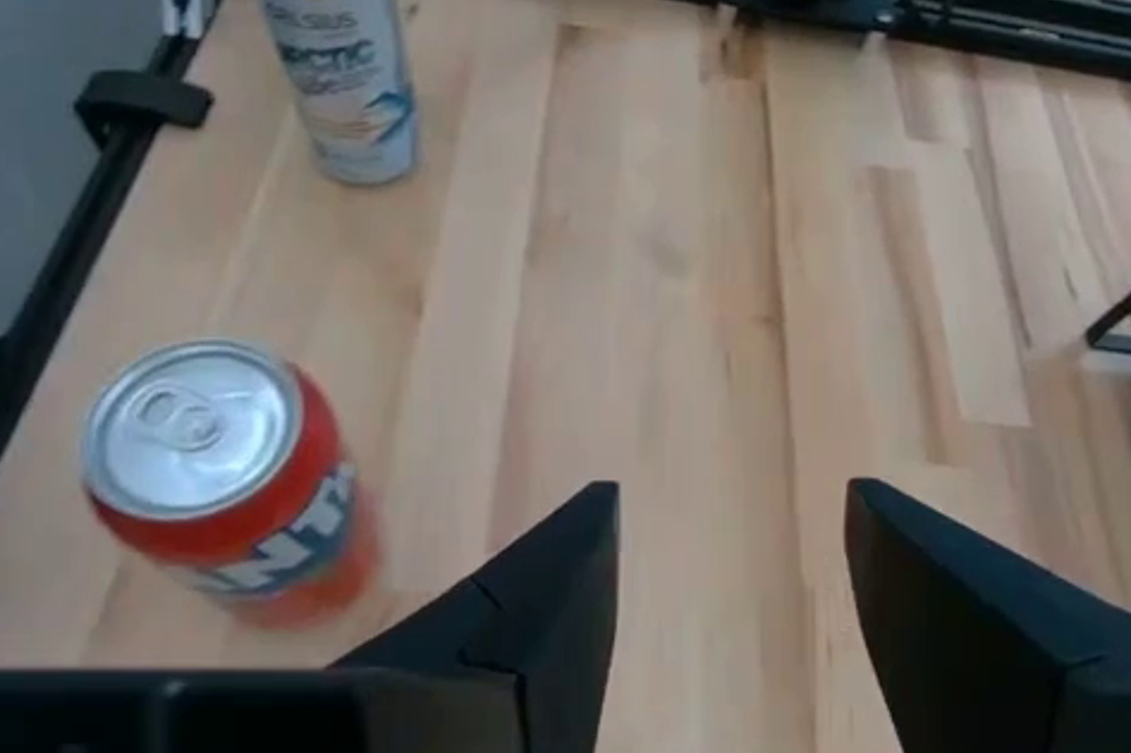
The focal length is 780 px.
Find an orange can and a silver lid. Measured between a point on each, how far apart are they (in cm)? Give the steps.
Orange can: pixel (221, 469), depth ≈ 20.4 cm
Silver lid: pixel (192, 426), depth ≈ 20.8 cm
Gap in the image plane ≈ 1.5 cm
Depth gap = 20.8 − 20.4 = 0.4 cm
Total distance = √(gap in the image plane² + depth gap²) = √(1.5² + 0.4²) = 1.6 cm
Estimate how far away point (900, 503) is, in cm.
9.6
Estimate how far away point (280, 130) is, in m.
0.416
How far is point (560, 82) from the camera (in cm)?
47.3
